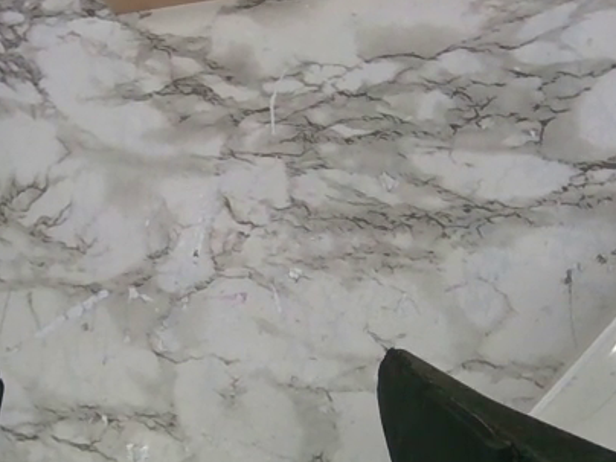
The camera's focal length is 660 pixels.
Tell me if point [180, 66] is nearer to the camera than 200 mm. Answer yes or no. No
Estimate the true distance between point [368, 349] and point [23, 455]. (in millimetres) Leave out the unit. 224
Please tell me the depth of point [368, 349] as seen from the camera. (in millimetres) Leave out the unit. 345
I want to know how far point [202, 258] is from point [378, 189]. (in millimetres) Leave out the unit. 106
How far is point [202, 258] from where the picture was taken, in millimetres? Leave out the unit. 380
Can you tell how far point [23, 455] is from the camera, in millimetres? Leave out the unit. 383
